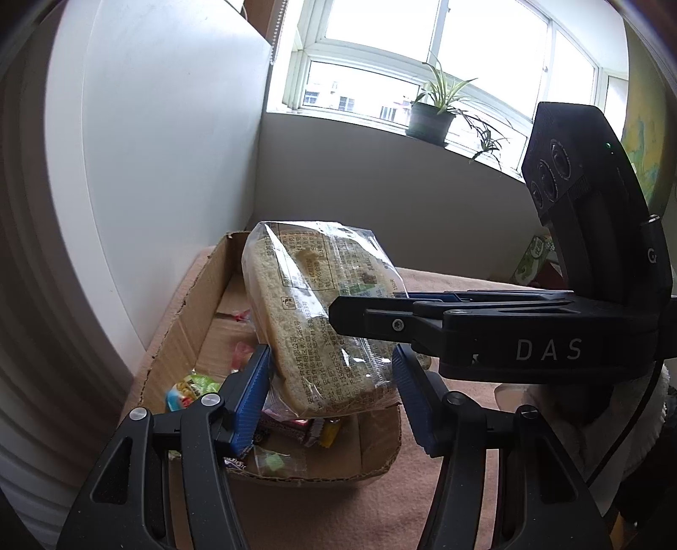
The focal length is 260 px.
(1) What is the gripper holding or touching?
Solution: It seems to be gripping a bread-like item in a clear printed wrapper, along with a second black gripper from the right.
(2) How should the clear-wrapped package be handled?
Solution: Grip it gently by its sides so that it isn't squashed and the wrapper doesn't tear.
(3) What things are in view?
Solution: Cardboard box, wrapped bread-like package, small colourful packets, potted plant, window, black grippers
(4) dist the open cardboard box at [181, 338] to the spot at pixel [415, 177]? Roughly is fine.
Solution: Roughly 75 centimeters
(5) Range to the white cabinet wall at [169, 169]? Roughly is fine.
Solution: Roughly 23 centimeters
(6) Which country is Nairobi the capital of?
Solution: Kenya
